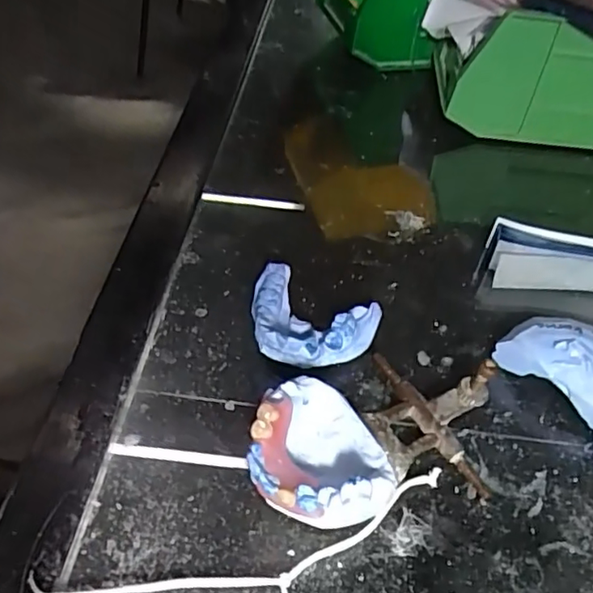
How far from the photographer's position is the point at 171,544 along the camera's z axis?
21.8cm

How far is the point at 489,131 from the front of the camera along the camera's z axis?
414mm

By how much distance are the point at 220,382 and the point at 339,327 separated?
0.201 ft

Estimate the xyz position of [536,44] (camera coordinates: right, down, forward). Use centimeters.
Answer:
(15.1, -15.8, 36.7)

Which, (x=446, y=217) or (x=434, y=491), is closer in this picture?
(x=434, y=491)

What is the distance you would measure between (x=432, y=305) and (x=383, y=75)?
0.250 meters

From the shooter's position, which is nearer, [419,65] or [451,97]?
[451,97]

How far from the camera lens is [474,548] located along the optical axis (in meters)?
0.220

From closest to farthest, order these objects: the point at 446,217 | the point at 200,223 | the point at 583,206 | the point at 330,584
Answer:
the point at 330,584 → the point at 200,223 → the point at 583,206 → the point at 446,217

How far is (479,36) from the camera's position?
0.403 metres

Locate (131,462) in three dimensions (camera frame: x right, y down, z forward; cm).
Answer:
(-6.9, 6.9, 24.0)

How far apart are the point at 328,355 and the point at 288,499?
3.27 inches

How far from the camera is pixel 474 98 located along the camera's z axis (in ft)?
1.291

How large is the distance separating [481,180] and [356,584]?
0.337 metres

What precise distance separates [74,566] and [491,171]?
1.249 feet

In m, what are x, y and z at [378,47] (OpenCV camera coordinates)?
(0.065, -0.197, 0.465)

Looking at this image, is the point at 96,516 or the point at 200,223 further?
the point at 200,223

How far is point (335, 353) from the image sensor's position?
26.3 cm

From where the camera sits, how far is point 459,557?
218mm

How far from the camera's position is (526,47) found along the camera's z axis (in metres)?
0.367

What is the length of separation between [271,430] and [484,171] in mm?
317

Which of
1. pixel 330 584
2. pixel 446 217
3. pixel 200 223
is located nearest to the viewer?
pixel 330 584

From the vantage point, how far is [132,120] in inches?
80.84
